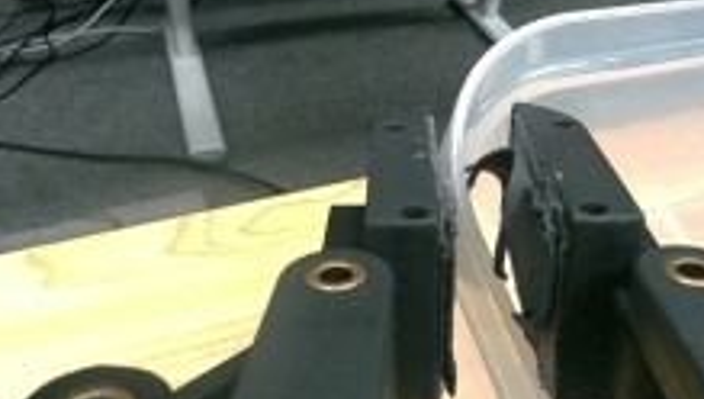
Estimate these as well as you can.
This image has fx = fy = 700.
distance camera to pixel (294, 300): 2.9 inches
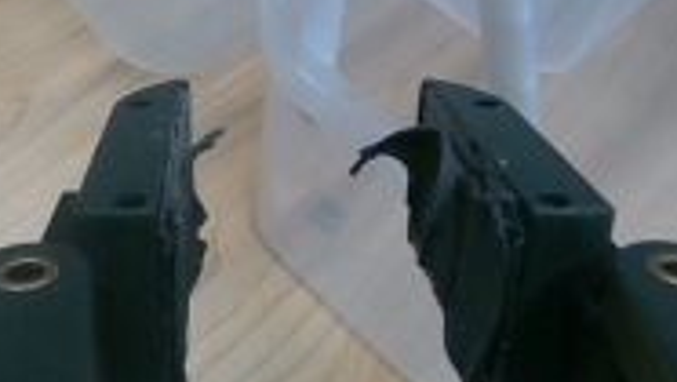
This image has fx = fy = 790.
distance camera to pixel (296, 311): 10.7 inches
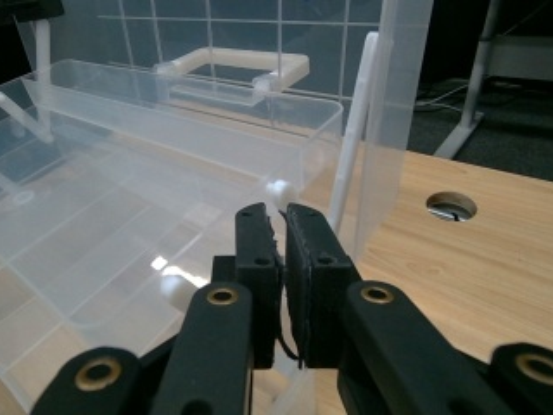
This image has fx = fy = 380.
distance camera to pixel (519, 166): 58.4 inches
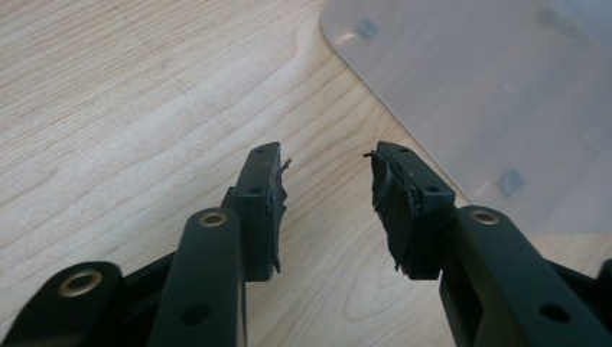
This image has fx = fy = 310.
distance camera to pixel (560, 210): 6.8 inches
